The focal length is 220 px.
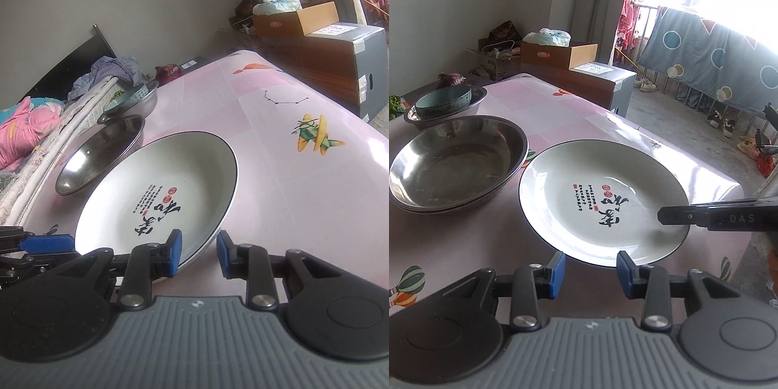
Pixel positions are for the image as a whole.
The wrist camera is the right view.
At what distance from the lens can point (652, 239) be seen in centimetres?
20.8

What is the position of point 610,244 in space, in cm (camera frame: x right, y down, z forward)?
(2.5, 4.7, 20.5)

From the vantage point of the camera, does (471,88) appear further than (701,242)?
Yes

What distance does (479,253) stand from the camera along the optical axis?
191 mm

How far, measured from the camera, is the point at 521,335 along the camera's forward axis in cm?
5.2

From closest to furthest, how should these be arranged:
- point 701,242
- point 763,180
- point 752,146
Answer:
1. point 701,242
2. point 763,180
3. point 752,146

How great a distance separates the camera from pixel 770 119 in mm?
1189

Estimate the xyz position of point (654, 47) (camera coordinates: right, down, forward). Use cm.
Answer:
(76.5, -164.4, 199.0)

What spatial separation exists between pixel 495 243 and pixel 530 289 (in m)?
0.140

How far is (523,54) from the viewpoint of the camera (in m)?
0.975

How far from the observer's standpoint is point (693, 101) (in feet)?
6.764

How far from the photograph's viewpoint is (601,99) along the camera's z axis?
0.986m

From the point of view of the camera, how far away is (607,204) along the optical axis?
247 millimetres

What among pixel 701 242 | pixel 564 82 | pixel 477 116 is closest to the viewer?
pixel 701 242

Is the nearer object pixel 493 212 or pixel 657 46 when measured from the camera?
pixel 493 212

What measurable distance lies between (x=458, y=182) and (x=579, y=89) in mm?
909

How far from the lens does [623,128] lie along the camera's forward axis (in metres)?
0.395

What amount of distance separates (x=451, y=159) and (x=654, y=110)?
1870mm

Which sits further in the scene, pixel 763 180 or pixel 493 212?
pixel 763 180

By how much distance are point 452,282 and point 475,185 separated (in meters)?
0.123

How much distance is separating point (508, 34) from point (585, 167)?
1.761 meters

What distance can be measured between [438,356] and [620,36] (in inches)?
116.61

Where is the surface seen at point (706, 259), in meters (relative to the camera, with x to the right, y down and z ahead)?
(0.151, 0.079, 0.236)
